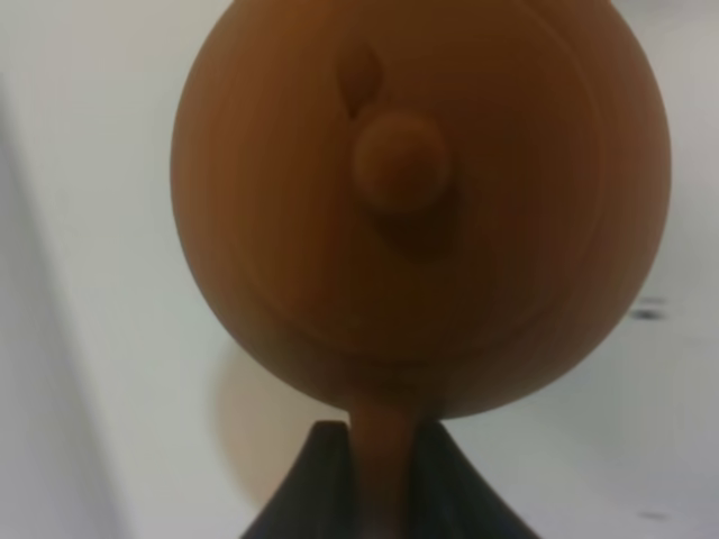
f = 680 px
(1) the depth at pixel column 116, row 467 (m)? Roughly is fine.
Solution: Roughly 0.45 meters.
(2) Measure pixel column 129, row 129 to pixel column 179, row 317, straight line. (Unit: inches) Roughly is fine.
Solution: The distance is about 4 inches.
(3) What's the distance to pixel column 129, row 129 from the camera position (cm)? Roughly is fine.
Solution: Maybe 34 centimeters.
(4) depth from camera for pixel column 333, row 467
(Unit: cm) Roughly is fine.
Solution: Approximately 10 centimeters.
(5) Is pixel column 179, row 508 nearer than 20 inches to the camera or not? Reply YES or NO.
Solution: YES
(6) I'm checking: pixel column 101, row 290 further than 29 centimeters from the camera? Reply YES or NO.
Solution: YES
